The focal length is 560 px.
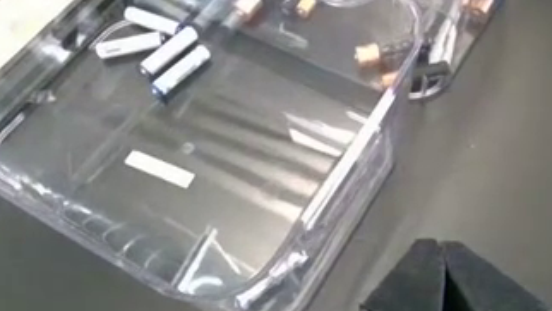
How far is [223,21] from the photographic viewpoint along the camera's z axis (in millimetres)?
413

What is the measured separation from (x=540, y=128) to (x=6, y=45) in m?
0.349

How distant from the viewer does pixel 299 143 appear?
0.352 m

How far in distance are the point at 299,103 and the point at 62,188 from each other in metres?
0.153

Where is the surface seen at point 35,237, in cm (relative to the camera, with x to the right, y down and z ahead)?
(-13.8, 4.9, 35.8)

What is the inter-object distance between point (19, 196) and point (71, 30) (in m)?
0.122

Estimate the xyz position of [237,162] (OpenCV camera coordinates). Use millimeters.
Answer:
(-22, 4, 354)

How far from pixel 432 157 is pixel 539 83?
9.2 centimetres

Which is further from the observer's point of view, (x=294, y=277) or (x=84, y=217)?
(x=84, y=217)

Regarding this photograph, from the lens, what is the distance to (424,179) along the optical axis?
1.065 feet

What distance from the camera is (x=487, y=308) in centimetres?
7.1

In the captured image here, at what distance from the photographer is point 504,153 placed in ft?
1.057

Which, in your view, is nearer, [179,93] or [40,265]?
[40,265]

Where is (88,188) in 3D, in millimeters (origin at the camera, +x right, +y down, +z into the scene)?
(-111, 20, 366)

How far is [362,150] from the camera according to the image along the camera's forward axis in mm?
229

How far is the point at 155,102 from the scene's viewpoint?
0.389 meters

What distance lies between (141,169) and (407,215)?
0.547 ft

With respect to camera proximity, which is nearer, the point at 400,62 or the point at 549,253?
the point at 549,253

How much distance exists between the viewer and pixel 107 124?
0.388 meters

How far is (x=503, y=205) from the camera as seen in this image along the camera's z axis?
30.6cm

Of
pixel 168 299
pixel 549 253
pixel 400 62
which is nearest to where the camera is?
pixel 549 253

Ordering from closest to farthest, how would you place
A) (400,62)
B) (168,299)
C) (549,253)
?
(549,253) < (168,299) < (400,62)

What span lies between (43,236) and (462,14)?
29.9 centimetres
